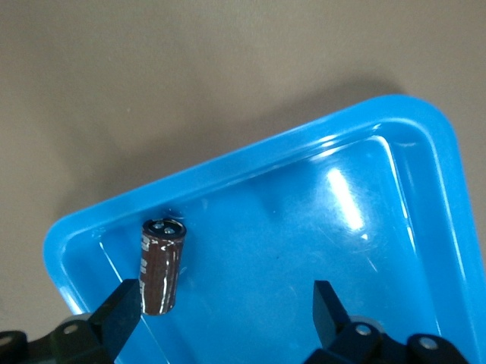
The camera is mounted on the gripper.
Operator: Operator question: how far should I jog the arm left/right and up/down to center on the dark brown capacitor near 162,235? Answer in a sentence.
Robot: Translate 0.042 m to the left and 0.028 m up.
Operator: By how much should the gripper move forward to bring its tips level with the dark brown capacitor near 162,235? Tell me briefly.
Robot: Roughly 0.026 m ahead of the tips.
